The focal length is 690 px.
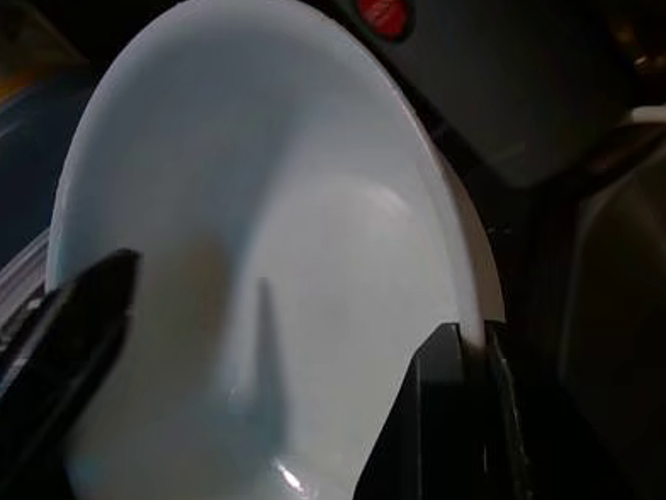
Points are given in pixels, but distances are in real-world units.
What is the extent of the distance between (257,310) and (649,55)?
37.9 centimetres

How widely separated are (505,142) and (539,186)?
4.0cm

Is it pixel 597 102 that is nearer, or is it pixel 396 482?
pixel 396 482

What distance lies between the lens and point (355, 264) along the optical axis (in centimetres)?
15.8

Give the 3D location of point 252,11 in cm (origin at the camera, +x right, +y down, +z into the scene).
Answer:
(-1.5, -4.4, 12.8)

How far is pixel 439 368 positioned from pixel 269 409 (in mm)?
105

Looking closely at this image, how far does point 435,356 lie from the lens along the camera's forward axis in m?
0.088

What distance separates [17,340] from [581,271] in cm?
30.9

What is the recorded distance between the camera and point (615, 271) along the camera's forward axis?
402 mm

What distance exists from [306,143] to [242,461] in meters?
0.086

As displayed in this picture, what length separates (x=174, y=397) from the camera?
194 millimetres

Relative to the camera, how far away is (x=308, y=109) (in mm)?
150

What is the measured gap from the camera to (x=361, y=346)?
158 millimetres

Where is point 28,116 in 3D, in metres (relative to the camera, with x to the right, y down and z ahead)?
(-0.244, -0.108, 0.579)

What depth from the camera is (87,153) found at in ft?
0.577

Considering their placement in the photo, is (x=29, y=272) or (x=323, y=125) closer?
(x=323, y=125)

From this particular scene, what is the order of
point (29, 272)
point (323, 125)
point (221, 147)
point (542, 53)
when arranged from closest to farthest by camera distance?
point (323, 125), point (221, 147), point (542, 53), point (29, 272)

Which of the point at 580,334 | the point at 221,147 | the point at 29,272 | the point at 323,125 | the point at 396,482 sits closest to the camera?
the point at 396,482

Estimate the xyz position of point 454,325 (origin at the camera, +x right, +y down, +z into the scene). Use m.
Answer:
(0.017, 0.011, 0.096)

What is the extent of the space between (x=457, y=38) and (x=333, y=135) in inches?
12.14

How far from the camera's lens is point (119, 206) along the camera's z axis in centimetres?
18.6

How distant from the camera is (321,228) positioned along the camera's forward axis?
166 millimetres

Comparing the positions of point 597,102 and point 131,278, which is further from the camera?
point 597,102
